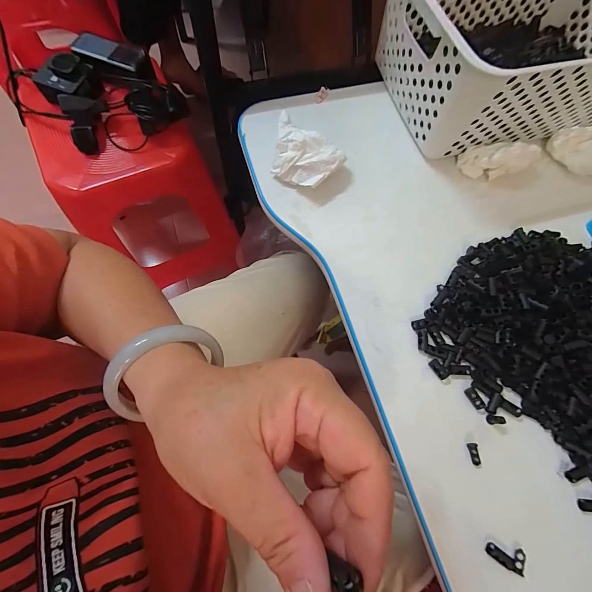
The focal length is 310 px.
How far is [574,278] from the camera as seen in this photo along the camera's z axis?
0.983ft

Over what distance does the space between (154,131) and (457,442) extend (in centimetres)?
65.2

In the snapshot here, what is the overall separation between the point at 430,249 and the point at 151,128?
20.83 inches

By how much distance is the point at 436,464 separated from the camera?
0.826ft

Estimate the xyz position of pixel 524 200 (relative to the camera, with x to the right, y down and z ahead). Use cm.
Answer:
(26.0, -10.8, 34.9)

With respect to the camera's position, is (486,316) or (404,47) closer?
(486,316)

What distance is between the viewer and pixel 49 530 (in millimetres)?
187

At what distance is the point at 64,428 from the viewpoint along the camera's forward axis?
21.5 centimetres

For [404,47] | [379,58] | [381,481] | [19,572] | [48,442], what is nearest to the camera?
[381,481]

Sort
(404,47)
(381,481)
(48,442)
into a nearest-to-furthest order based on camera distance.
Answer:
(381,481) → (48,442) → (404,47)

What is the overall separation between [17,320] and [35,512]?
0.405 ft

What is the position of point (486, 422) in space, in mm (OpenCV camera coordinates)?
(166, 110, 269)

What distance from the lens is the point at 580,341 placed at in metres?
0.28

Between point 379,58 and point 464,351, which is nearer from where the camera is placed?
point 464,351

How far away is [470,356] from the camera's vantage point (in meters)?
0.28

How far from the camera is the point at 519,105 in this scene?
0.976 feet

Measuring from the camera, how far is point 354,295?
11.80 inches

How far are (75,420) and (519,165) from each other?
1.588ft

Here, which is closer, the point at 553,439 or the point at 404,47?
the point at 553,439

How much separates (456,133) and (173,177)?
46.3cm

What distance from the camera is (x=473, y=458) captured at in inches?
10.11

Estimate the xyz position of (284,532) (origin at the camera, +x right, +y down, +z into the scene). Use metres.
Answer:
(-0.004, 0.083, 0.108)

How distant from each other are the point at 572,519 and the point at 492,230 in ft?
0.86
